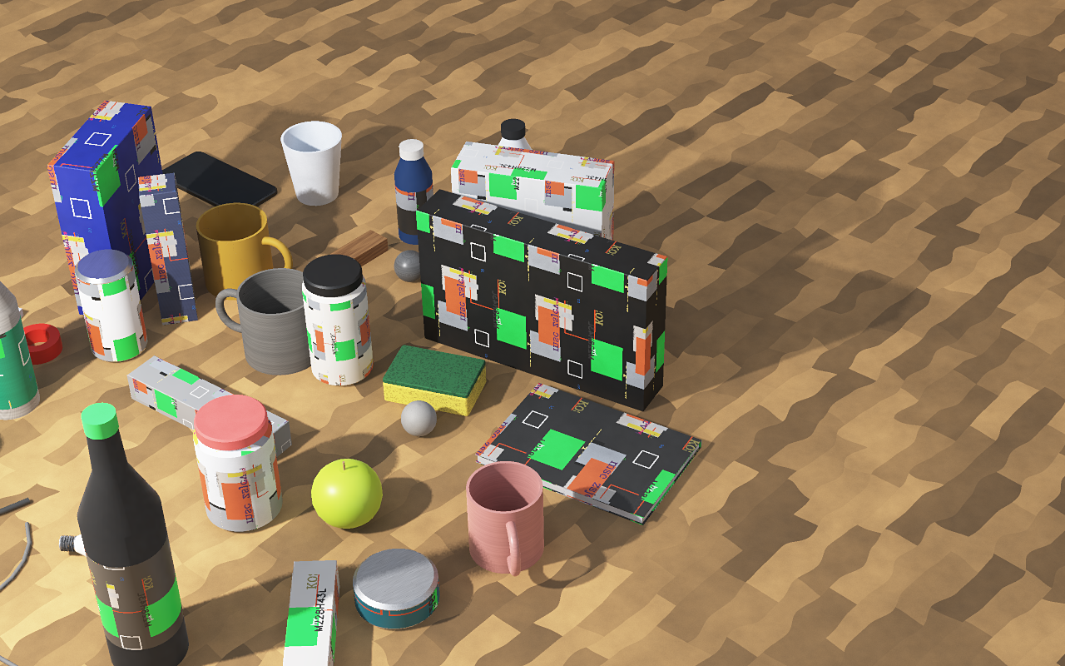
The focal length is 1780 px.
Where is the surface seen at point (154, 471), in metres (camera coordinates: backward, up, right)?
(-1.946, -0.151, -0.413)

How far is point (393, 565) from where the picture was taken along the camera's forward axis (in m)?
1.777

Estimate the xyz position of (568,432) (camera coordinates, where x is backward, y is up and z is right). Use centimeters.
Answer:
(-196.8, -11.0, 4.0)

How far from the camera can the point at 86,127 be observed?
2104 mm

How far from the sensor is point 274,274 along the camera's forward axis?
209.4 centimetres

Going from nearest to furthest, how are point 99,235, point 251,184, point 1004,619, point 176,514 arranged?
1. point 1004,619
2. point 176,514
3. point 99,235
4. point 251,184

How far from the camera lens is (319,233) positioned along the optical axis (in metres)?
2.302

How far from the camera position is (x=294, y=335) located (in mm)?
2045

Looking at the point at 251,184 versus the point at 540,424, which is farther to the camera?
the point at 251,184

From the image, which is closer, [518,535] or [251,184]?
[518,535]

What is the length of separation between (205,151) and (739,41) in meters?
0.818

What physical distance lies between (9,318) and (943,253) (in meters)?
1.132

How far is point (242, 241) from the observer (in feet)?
7.026

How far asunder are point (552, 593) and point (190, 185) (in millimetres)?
888

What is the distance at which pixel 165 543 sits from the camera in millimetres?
1648

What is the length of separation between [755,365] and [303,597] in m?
0.626

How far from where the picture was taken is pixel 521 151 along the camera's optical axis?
6.726 feet
